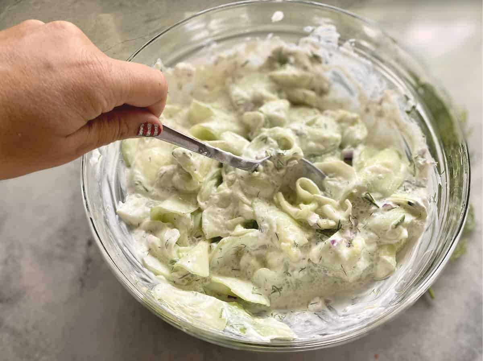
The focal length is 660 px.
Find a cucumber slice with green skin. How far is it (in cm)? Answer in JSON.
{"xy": [239, 289], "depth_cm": 43.8}
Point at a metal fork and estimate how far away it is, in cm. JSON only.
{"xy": [226, 156], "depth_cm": 45.5}
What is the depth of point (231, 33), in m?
0.532
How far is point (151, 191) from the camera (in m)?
0.476
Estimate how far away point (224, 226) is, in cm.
46.2
